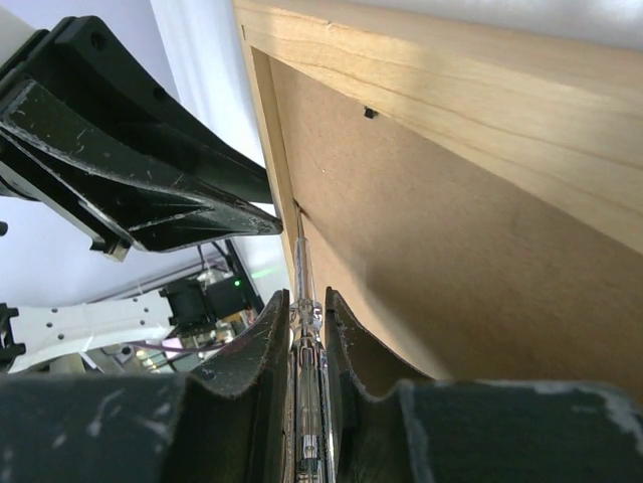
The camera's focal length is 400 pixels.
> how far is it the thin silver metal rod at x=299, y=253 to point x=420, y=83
10.8 cm.
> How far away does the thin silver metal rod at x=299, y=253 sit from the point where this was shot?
17.0 cm.
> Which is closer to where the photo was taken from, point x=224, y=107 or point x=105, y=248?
Point x=105, y=248.
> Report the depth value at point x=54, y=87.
16.8 cm.
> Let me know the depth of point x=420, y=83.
7.1 cm.
